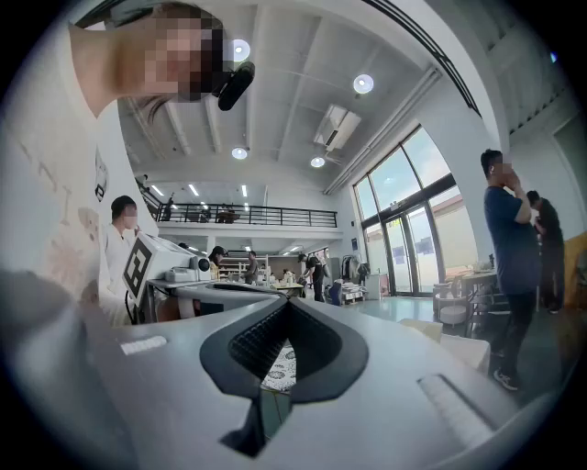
**Question:** Estimate depth: the spot at x=282, y=180.
**Answer:** It's roughly 587 cm from the lens.

**Question:** Could you check which is nearer to the camera, the spot at x=375, y=274 or the spot at x=213, y=229?
**Answer:** I'd say the spot at x=375, y=274.

**Question:** For this image, determine the depth of the spot at x=375, y=201.
**Answer:** Around 434 cm.

**Question:** Check whether the distance from the camera to the spot at x=211, y=147 exceeds 800 cm. (Y/N)
**Answer:** N

**Question:** The spot at x=213, y=229 from the spot at x=313, y=162, distance?
**Answer:** 447 cm

